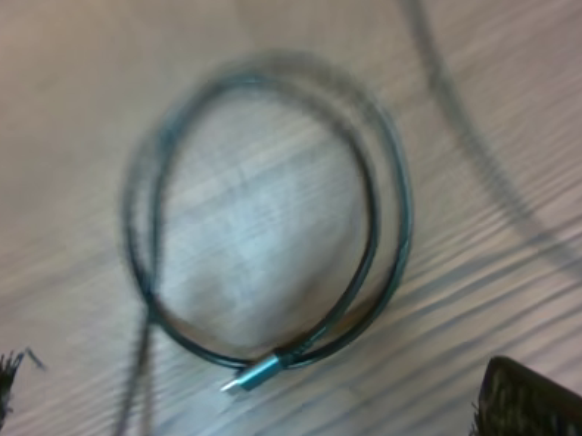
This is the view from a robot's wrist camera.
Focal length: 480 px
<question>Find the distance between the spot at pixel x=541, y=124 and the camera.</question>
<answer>The spot at pixel x=541, y=124 appears at a camera distance of 0.226 metres.</answer>
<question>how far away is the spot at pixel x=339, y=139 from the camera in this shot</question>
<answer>Relative to the camera, the spot at pixel x=339, y=139 sits at a depth of 0.226 metres.</answer>
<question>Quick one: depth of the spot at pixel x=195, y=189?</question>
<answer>The distance from the camera to the spot at pixel x=195, y=189 is 0.225 metres.</answer>
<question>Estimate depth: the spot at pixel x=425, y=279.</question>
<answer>The scene depth at the spot at pixel x=425, y=279 is 0.221 metres.</answer>
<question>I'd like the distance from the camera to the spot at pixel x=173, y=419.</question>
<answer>The camera is separated from the spot at pixel x=173, y=419 by 0.217 metres.</answer>
